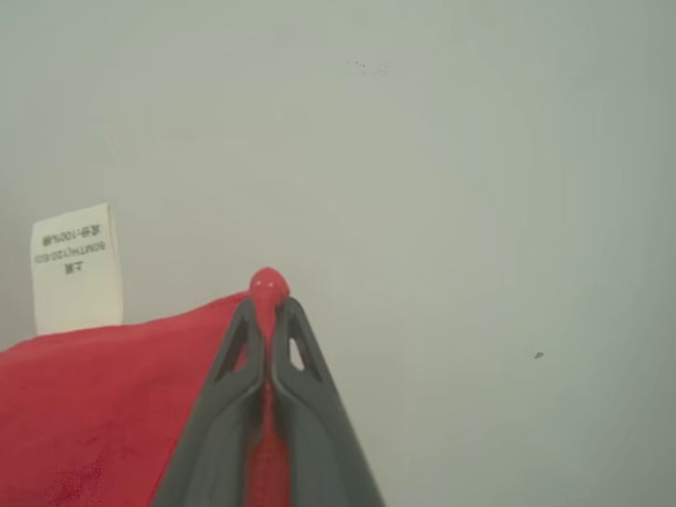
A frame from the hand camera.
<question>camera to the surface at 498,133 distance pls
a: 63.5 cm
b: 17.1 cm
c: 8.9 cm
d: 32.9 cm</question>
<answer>d: 32.9 cm</answer>
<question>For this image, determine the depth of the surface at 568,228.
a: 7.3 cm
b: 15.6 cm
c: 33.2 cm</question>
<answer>c: 33.2 cm</answer>
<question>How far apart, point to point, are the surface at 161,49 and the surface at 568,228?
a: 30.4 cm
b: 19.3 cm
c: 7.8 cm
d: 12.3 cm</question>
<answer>a: 30.4 cm</answer>
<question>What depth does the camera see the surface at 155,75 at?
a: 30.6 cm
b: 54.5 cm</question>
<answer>a: 30.6 cm</answer>
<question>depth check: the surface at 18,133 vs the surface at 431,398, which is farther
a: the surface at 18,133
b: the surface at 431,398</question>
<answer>b: the surface at 431,398</answer>
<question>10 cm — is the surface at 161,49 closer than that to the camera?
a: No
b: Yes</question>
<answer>a: No</answer>
